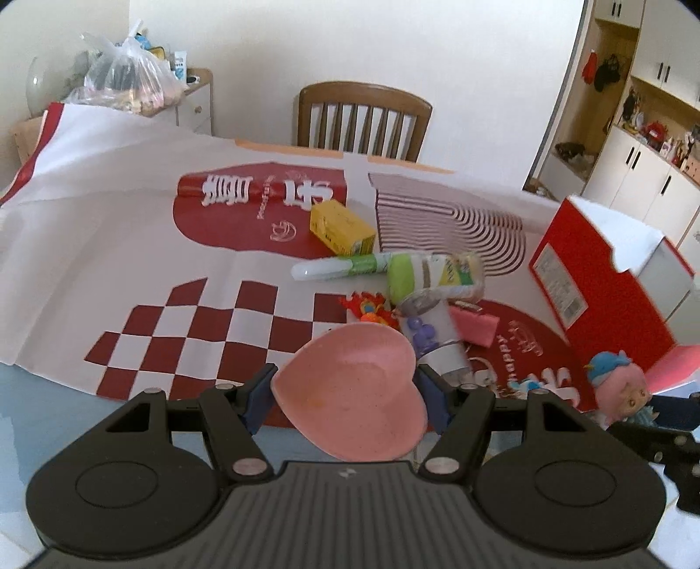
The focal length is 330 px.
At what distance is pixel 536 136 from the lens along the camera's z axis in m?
1.054

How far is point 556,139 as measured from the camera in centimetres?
231.3

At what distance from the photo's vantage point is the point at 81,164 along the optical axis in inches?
15.89

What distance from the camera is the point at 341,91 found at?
2.992 ft

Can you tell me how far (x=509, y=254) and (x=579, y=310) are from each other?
0.127 metres

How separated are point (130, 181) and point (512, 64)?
121.6cm

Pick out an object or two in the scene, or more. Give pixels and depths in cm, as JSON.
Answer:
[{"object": "pink heart-shaped dish", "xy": [355, 394], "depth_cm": 12.6}, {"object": "green-capped bottle", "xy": [438, 274], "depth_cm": 26.0}, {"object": "wooden chair", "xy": [365, 94], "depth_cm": 93.8}, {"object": "pink pouch", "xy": [475, 324], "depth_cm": 24.9}, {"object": "orange toy", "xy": [368, 307], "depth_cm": 26.3}, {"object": "yellow box", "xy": [341, 226], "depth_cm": 30.9}]

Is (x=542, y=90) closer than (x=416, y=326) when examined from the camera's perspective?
No

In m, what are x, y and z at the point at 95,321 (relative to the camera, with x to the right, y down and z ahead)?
(-0.217, 0.025, 0.221)

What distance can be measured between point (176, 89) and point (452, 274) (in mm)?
778

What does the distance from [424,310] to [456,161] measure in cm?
110.7

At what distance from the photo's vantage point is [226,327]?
0.239 meters

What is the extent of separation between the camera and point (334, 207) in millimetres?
329

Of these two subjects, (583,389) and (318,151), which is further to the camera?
(318,151)

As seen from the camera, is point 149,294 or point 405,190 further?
point 405,190

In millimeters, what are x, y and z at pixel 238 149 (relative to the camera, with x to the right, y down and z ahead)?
(-176, -232, 477)

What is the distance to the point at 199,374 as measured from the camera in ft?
0.681

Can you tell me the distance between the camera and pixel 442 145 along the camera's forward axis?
1110 mm
